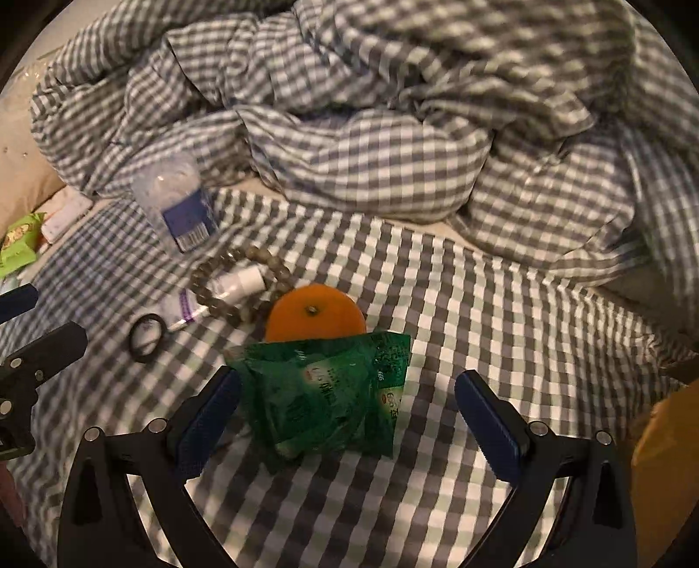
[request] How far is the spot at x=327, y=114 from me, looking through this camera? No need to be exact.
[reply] 9in
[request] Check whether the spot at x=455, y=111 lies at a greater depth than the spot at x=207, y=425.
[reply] yes
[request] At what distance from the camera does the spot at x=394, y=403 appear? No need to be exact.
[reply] 5in
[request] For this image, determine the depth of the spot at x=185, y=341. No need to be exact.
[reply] 6in
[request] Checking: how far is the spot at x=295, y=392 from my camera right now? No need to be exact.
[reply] 4in
